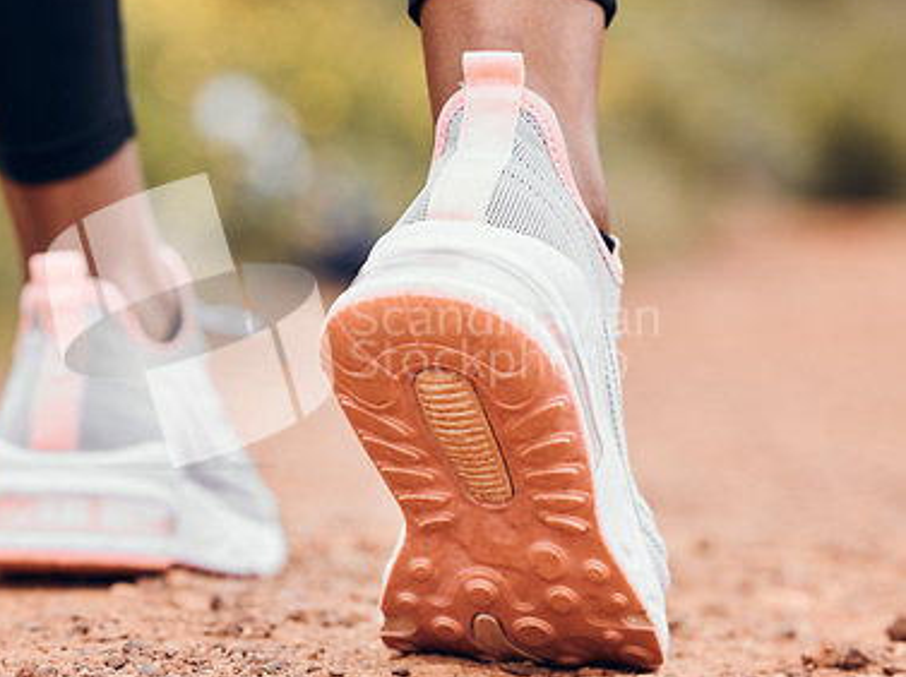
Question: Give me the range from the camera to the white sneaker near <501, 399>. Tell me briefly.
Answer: Roughly 62.5 centimeters.

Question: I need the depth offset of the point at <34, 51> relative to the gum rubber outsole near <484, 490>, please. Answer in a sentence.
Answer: The point at <34, 51> sits 21.2 centimeters further back.

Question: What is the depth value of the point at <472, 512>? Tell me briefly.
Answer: Close to 65.5 centimeters.

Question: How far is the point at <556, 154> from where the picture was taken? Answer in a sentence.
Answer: The camera is 67.4 centimeters from the point at <556, 154>.

